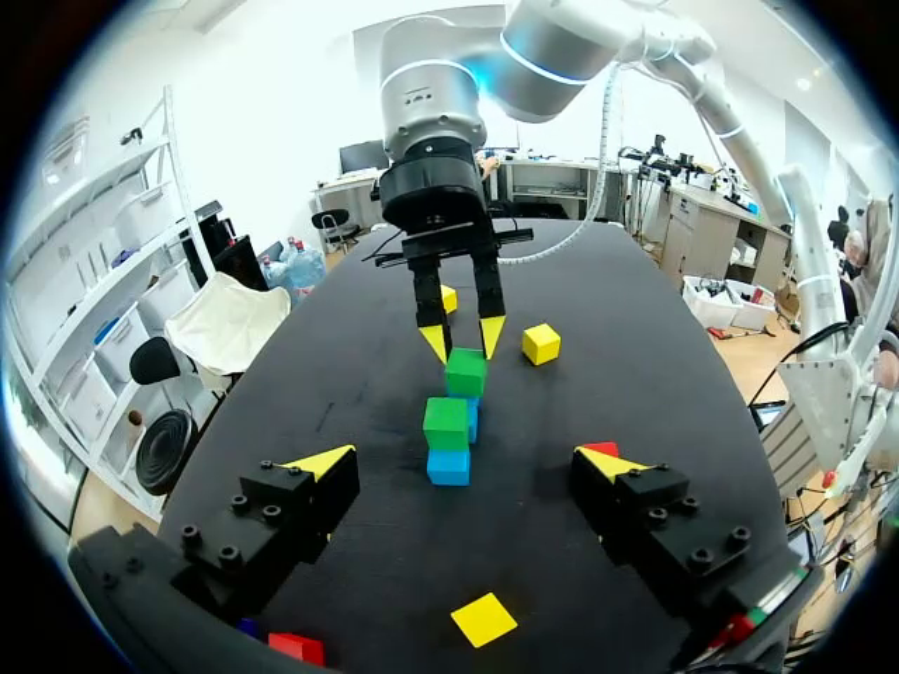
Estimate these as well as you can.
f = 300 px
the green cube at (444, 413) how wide Edge to edge, the green cube at (444, 413) spans 1.3 inches.
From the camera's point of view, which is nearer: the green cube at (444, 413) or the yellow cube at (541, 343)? Comparing how far the green cube at (444, 413) and the yellow cube at (541, 343) are from the camera, the nearer is the green cube.
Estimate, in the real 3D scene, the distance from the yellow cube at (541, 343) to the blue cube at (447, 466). The straight-line distance between the yellow cube at (541, 343) and the blue cube at (447, 466) is 6.5 inches.
